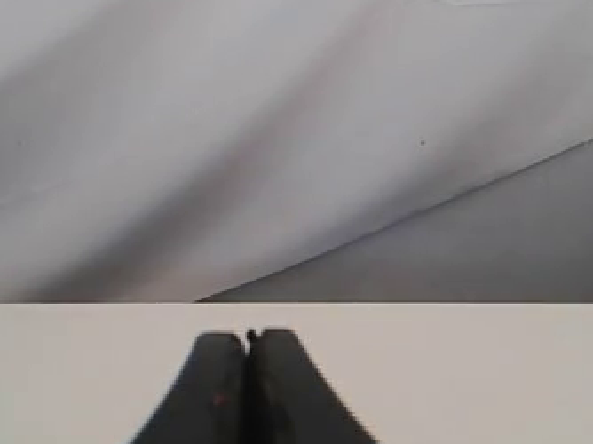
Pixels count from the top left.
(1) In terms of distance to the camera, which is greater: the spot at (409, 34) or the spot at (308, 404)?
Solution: spot at (409, 34)
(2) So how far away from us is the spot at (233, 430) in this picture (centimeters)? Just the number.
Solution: 9.0
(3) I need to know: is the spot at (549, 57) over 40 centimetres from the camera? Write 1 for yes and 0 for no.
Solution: 1
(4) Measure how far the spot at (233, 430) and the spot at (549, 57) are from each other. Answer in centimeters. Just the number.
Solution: 86.7
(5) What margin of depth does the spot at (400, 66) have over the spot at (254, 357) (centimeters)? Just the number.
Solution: 76.3
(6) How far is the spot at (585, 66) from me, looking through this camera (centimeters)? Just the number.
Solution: 90.6
